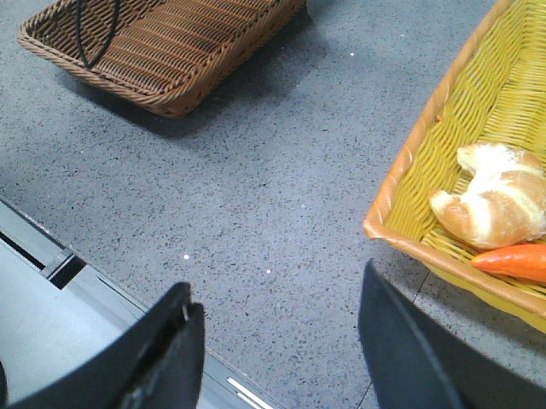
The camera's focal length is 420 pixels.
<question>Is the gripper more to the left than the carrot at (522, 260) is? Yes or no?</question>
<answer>Yes.</answer>
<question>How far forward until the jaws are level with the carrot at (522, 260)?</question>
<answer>6.6 inches.</answer>
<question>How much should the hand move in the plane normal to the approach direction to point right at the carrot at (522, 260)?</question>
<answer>Right: 6.8 inches, then down: 3.0 inches.</answer>
